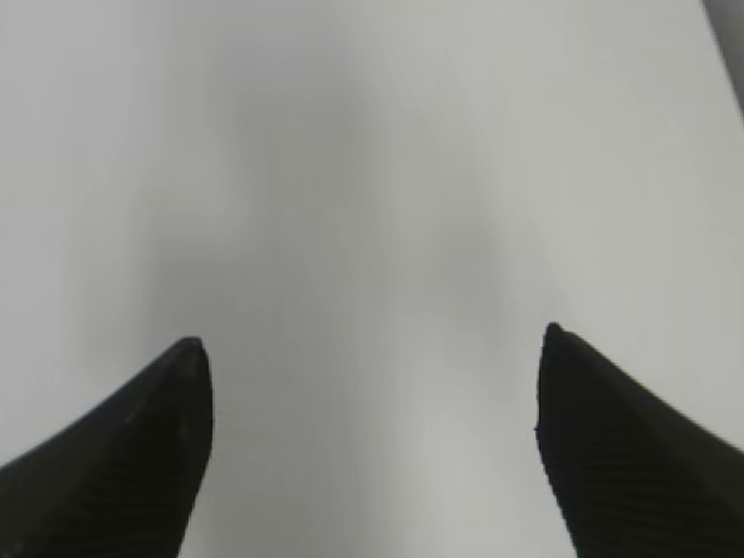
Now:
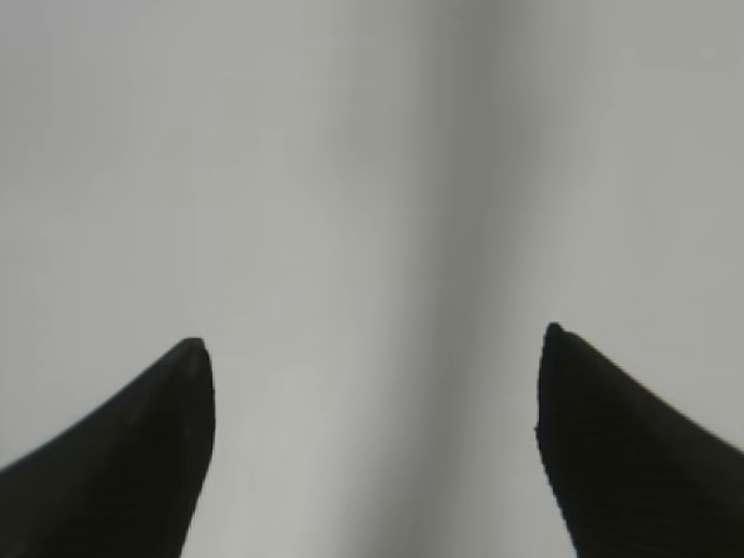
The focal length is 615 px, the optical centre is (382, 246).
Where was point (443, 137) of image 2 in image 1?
hidden
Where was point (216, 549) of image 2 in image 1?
out of view
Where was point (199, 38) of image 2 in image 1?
out of view
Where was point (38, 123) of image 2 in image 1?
out of view
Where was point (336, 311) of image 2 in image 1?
out of view
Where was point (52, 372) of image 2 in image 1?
out of view
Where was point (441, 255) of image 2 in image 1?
out of view
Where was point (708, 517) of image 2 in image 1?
on the gripper
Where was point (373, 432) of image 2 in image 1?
out of view
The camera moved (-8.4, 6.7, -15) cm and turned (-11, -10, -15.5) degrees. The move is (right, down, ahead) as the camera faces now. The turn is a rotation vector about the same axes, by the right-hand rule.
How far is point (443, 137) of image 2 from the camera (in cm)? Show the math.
Match in image 1: hidden, so can't triangulate
Depth by eye ~ 34.9 cm
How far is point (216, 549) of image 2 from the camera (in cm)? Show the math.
Match in image 1: out of view, so can't triangulate
Depth by eye ~ 35.0 cm
